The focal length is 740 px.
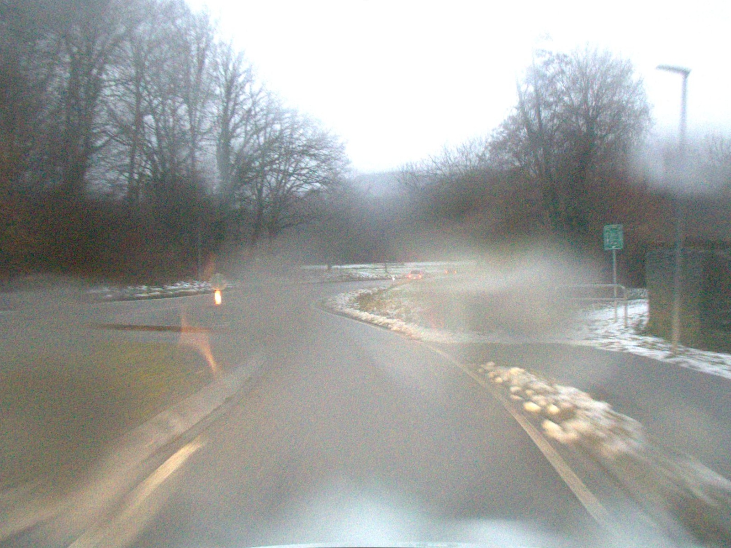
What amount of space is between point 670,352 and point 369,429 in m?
8.32

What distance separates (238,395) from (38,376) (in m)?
2.62

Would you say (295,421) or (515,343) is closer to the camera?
(295,421)

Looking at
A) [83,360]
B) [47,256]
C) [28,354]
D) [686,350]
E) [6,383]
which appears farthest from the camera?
[47,256]

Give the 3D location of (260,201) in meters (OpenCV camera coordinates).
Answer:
(-10.11, -6.71, 71.07)

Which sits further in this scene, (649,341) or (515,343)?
(515,343)

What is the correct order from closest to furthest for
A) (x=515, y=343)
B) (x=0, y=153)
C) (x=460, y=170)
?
(x=515, y=343) → (x=0, y=153) → (x=460, y=170)

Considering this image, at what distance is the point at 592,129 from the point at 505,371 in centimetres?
2843

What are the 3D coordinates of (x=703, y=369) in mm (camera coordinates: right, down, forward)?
(5353, 1445, 11708)

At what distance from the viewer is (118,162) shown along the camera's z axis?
46767 millimetres

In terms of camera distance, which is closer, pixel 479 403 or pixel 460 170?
pixel 479 403

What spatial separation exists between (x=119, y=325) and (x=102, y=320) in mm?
708

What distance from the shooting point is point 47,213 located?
3756 cm

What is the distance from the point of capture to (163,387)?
8.78 m

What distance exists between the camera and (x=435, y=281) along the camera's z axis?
5925cm

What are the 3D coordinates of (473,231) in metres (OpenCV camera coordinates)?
(7.20, -2.67, 49.10)

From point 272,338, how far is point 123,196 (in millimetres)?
33676

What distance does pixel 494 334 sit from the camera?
20419 mm

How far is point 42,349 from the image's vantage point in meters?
12.1

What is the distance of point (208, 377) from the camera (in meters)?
9.68

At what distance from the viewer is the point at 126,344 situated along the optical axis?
13403 mm

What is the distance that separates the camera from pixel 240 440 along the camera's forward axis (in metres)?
6.82

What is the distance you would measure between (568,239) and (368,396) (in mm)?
27880
